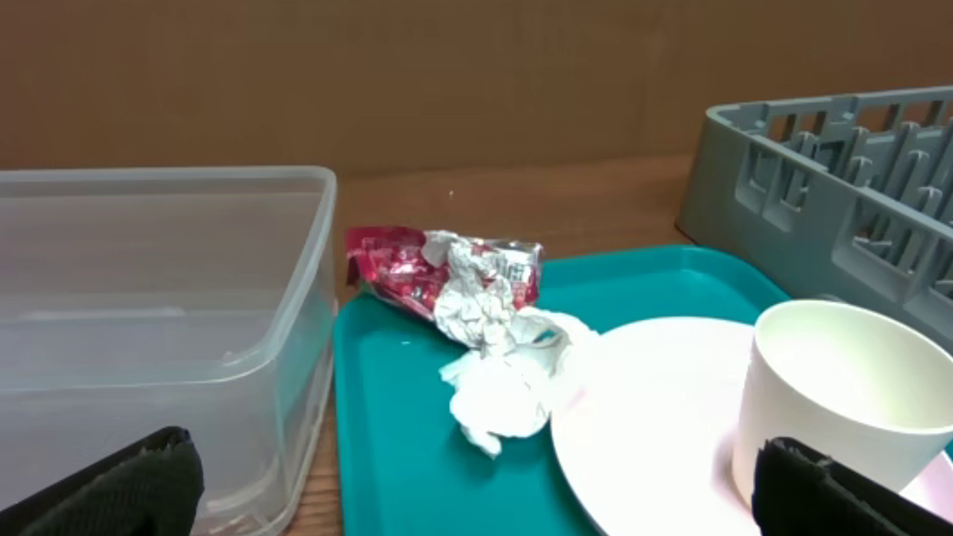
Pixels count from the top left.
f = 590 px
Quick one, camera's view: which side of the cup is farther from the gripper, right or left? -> Right
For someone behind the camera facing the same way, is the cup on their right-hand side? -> Yes
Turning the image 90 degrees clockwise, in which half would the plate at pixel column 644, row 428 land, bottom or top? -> Bottom
